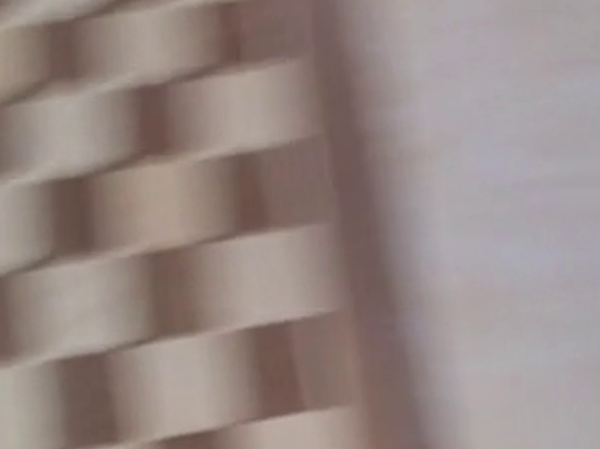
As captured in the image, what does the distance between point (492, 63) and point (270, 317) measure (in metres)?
0.147

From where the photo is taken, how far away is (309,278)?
0.345 metres

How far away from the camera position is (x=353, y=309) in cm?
34.2

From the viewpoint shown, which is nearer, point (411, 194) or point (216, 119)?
point (216, 119)

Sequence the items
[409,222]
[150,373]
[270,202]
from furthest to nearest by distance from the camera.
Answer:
[409,222]
[270,202]
[150,373]

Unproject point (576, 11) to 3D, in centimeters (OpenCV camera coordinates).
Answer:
(11.7, -9.1, 42.0)

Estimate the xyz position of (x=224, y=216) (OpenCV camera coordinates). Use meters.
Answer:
(-0.026, -0.003, 0.349)

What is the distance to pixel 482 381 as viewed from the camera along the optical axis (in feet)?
1.190

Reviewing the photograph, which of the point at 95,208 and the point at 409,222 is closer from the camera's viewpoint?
the point at 95,208

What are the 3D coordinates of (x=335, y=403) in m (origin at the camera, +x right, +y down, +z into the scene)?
(0.011, 0.058, 0.331)

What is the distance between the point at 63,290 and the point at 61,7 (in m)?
0.107

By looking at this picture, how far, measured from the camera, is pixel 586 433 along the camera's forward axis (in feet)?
1.177

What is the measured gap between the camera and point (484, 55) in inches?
16.09

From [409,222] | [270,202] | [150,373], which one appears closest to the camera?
[150,373]

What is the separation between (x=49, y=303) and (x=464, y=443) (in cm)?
14.9

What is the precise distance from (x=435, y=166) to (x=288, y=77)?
0.067 metres

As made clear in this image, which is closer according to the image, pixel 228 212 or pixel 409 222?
pixel 228 212

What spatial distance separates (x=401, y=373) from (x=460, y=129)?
0.100m

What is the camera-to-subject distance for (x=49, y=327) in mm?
331

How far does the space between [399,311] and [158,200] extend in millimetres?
95

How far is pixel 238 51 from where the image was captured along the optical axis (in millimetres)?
371

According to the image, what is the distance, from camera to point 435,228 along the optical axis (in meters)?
0.381

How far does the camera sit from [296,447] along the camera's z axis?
32.5cm
